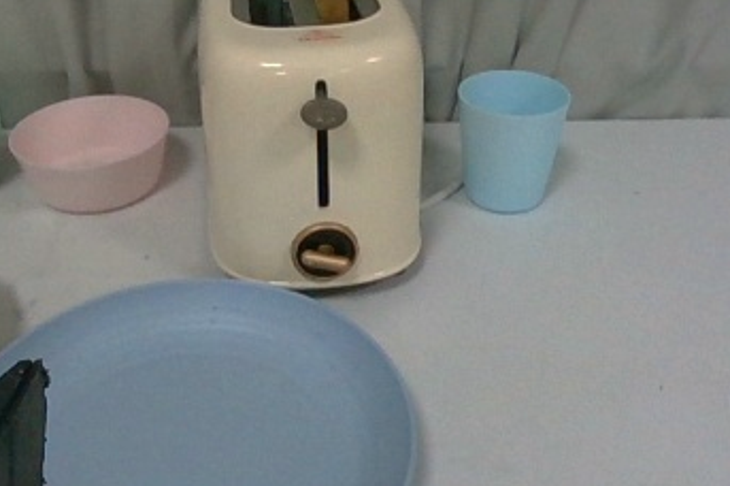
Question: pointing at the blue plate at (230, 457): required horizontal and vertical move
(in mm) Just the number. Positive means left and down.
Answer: +38, +258

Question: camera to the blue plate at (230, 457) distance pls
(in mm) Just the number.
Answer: 415

